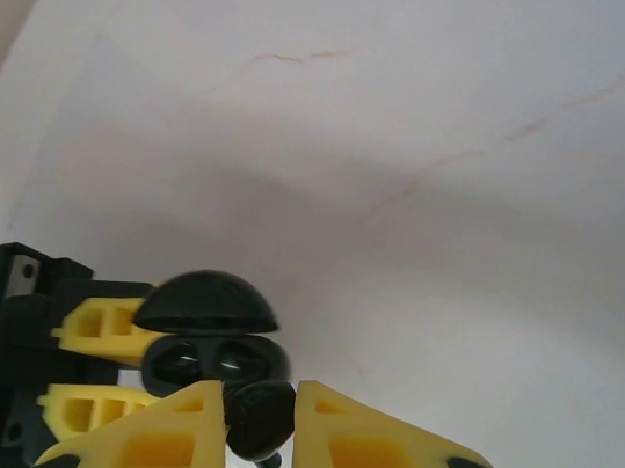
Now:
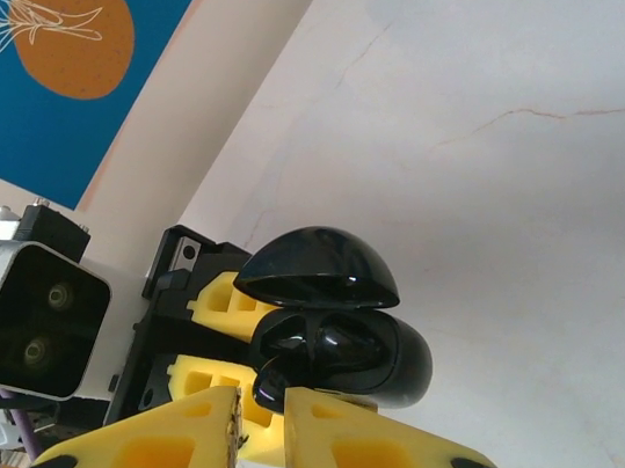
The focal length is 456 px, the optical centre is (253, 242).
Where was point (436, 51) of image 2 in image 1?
[190, 0]
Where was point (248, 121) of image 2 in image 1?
[3, 84]
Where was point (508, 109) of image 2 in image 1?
[256, 55]
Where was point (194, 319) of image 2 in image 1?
moved
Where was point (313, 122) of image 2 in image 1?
[74, 80]
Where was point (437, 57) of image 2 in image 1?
[191, 6]
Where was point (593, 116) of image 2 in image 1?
[324, 58]
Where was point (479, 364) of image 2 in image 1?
hidden
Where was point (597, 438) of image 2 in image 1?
[347, 355]
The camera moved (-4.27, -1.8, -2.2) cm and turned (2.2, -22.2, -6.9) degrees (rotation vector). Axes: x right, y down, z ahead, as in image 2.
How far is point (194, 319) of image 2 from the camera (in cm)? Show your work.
Same point in image 1: it moved, so can't triangulate
Estimated depth ≈ 15.9 cm
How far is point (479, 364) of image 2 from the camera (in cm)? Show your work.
Same point in image 1: hidden, so can't triangulate
Estimated depth ≈ 27.3 cm
